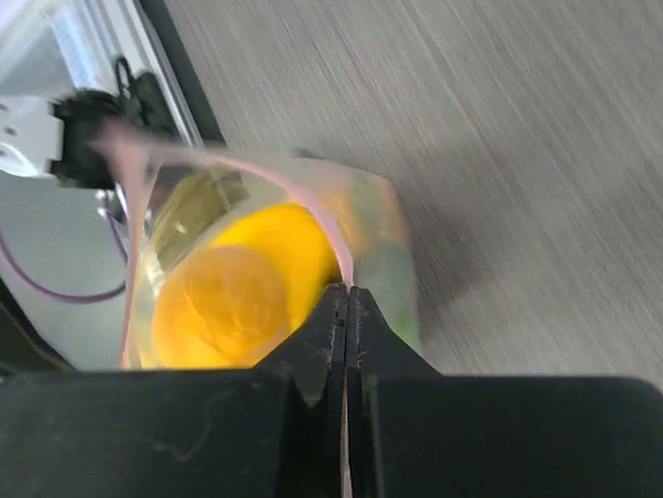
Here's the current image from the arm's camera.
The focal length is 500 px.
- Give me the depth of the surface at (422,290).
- Its depth is about 43.1 centimetres.
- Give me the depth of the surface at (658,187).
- The camera is 34.3 centimetres from the surface at (658,187).
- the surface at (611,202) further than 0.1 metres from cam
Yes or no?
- Yes.
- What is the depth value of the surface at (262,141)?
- The depth is 50.3 centimetres.
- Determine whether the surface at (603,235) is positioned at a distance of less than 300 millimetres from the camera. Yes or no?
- No.
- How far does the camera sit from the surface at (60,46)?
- About 64.2 centimetres.
